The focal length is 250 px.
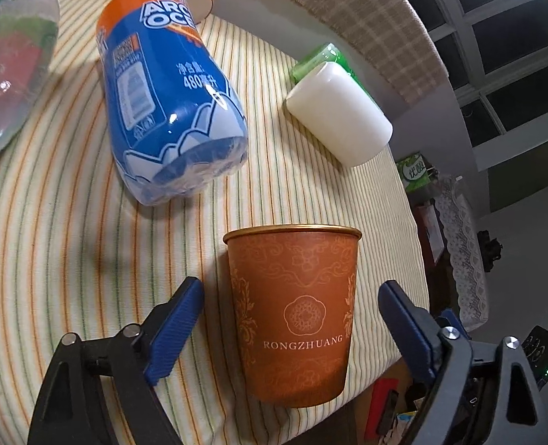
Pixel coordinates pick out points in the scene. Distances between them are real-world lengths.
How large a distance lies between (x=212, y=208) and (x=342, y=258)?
84 mm

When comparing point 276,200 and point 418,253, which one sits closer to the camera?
point 276,200

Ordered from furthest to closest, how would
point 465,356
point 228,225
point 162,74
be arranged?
point 228,225 → point 162,74 → point 465,356

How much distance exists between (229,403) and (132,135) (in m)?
0.141

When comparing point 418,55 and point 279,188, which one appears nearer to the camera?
point 279,188

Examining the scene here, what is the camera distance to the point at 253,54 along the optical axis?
229 mm

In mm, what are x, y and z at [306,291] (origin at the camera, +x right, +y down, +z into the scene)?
(12, 28, 94)

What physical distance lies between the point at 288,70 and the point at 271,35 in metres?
0.085

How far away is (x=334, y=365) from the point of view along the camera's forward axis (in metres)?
0.096

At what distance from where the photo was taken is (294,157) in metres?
0.215

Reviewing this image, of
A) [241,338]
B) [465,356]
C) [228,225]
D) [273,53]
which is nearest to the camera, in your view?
[465,356]

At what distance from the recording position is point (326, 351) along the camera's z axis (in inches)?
3.70

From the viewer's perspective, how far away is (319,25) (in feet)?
0.883

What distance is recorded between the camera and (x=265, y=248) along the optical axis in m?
0.098

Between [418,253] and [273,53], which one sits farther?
[418,253]

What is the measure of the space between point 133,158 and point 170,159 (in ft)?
0.056

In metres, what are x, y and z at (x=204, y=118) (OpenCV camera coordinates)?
(-0.026, -0.038, 0.082)

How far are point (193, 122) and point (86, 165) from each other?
7.3 cm

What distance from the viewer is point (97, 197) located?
3.97 inches

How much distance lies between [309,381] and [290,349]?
1.9cm

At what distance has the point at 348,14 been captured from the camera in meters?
0.246

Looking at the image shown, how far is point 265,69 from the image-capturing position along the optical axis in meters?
0.235

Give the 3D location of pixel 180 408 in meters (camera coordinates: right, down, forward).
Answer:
(-0.050, 0.095, 0.092)
